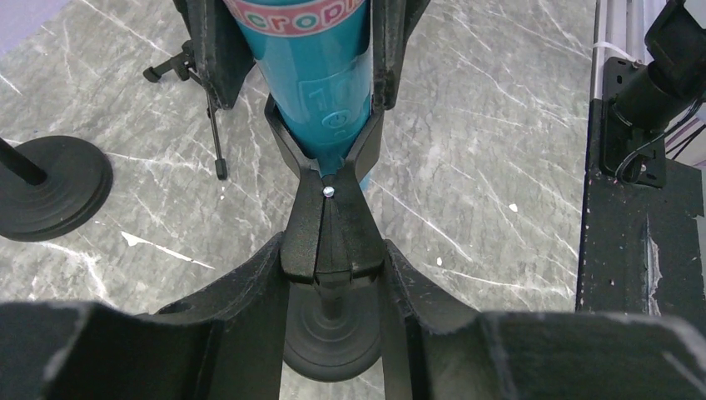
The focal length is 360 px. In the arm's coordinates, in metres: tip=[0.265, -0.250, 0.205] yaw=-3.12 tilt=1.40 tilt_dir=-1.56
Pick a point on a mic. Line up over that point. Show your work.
Mic: at (307, 37)
Where the gripper would land: (337, 244)
Error right in the image: about -0.007 m
Error up in the image: about 0.015 m
Image right, in the arm's axes = (cos(yaw), sin(yaw)) = (cos(-3.12), sin(-3.12)) = (-1.000, -0.022)
Image up, in the arm's axes = (-sin(yaw), cos(yaw)) = (0.022, -1.000)
Move = error right * image right + error up * image up = -0.007 * (-1.000, -0.022) + 0.015 * (0.022, -1.000) = (0.007, -0.015) m
Goal = tip + move = (0.265, -0.250) + (0.007, -0.015) = (0.272, -0.265) m
Length of the move = sqrt(0.007^2 + (-0.015)^2) = 0.017 m
Already lined up (within 0.02 m)? 0.017 < 0.02, so yes
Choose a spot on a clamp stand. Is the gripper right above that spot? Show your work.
Clamp stand: at (55, 187)
Where the gripper would land: (337, 244)
Error right in the image: about -0.273 m
Error up in the image: about 0.120 m
Image right, in the arm's axes = (cos(yaw), sin(yaw)) = (cos(-3.12), sin(-3.12)) = (-1.000, -0.022)
Image up, in the arm's axes = (-sin(yaw), cos(yaw)) = (0.022, -1.000)
Move = error right * image right + error up * image up = -0.273 * (-1.000, -0.022) + 0.120 * (0.022, -1.000) = (0.276, -0.114) m
Goal = tip + move = (0.265, -0.250) + (0.276, -0.114) = (0.541, -0.364) m
Length of the move = sqrt(0.276^2 + (-0.114)^2) = 0.299 m
Lined up (within 0.02 m)? 0.299 >= 0.02, so no
